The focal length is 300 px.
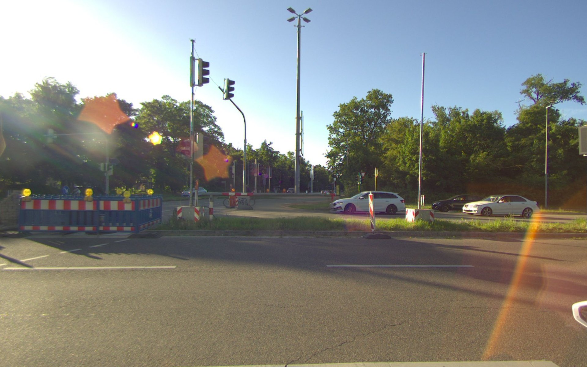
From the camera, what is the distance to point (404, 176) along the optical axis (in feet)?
118

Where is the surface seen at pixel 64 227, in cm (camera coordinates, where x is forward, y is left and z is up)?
(840, 647, -111)

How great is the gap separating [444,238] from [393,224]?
62.5 inches

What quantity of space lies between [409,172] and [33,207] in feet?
118

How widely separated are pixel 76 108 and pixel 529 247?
2489 inches

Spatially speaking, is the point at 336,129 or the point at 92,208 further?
the point at 336,129

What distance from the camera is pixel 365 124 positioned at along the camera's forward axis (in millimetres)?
59410

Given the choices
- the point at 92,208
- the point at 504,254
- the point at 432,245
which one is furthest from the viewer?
the point at 92,208

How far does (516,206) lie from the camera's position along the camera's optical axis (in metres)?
19.5

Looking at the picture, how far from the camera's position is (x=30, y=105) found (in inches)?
1848

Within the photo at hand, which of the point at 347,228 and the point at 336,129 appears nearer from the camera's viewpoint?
the point at 347,228

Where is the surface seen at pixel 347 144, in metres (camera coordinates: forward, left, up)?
(60.04, -10.34, 7.95)

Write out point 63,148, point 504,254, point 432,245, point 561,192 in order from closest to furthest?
point 504,254
point 432,245
point 561,192
point 63,148

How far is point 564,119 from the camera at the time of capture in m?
37.0

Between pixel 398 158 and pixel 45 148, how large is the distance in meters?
46.7

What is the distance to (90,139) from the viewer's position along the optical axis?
47.1 meters

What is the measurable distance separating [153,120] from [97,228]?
5438 cm

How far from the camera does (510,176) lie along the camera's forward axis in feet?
122

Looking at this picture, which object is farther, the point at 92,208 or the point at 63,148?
the point at 63,148

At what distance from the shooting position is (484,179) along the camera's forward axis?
1407 inches

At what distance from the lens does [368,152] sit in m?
51.0

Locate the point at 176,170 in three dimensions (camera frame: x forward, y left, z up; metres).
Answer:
(59.83, 23.69, 2.84)

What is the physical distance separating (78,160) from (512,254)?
5217 cm
